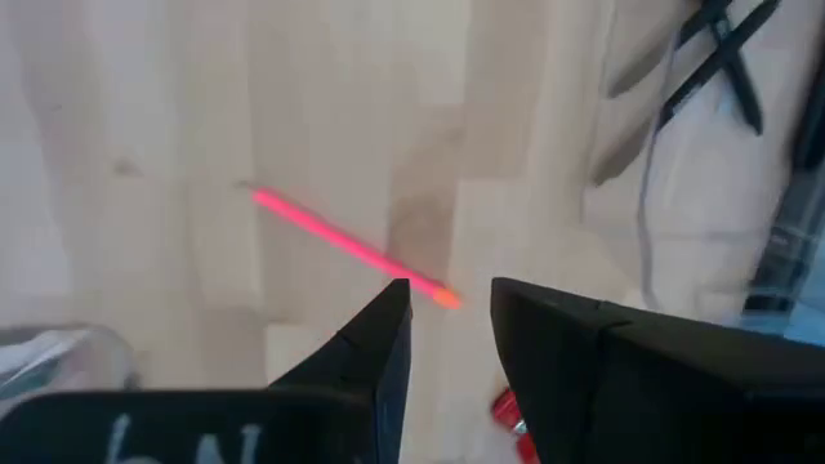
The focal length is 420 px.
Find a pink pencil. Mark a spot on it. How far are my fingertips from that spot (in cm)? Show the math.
Where the fingertips would meet: pixel (450, 304), depth ≈ 10.9 cm
Pink pencil: pixel (267, 199), depth ≈ 29.6 cm
Ahead = object depth - fingertip depth = 29.6 - 10.9 = 18.7 cm
Right of the fingertips ≈ -11.1 cm
Down from the fingertips ≈ -4.2 cm
Total distance = √(ahead² + right² + down²) = √(18.7² + (-11.1)² + (-4.2)²) = 22.1 cm
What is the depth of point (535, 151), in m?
0.289
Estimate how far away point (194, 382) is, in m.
0.346
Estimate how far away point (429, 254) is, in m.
0.313
